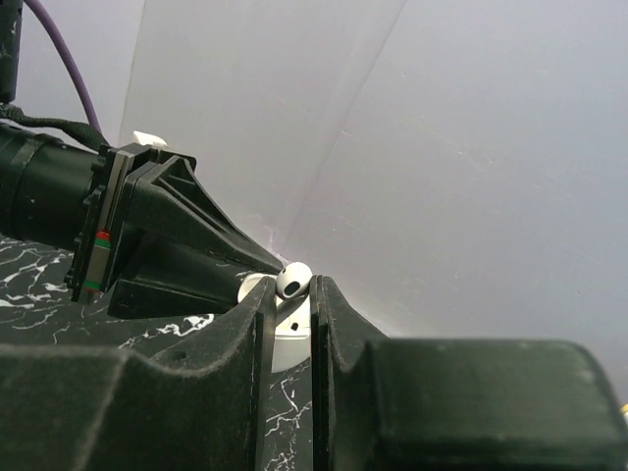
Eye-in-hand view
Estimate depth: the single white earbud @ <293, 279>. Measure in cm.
14.7 cm.
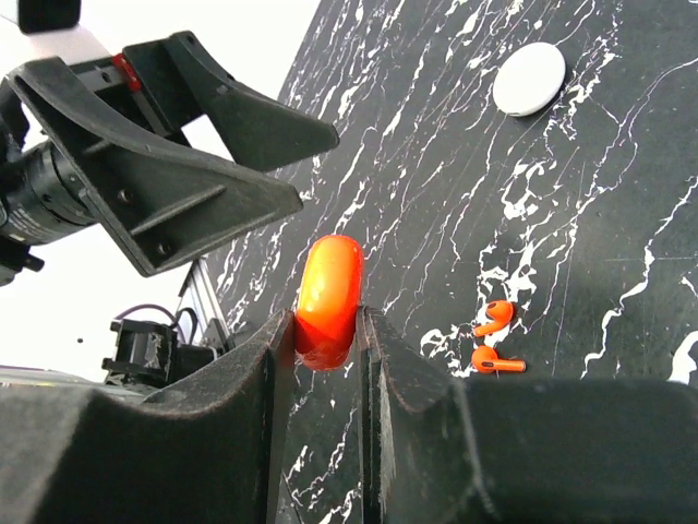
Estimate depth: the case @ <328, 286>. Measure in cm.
13.6 cm.
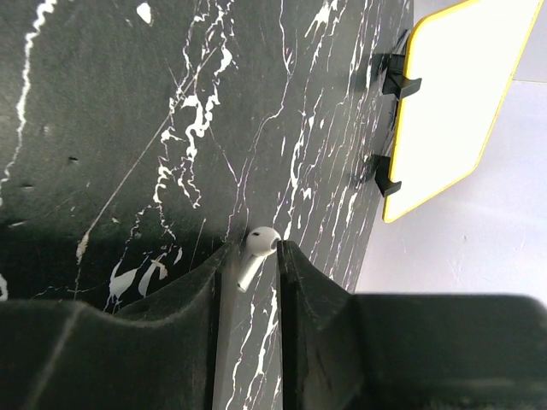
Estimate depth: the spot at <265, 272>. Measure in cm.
19.9 cm.
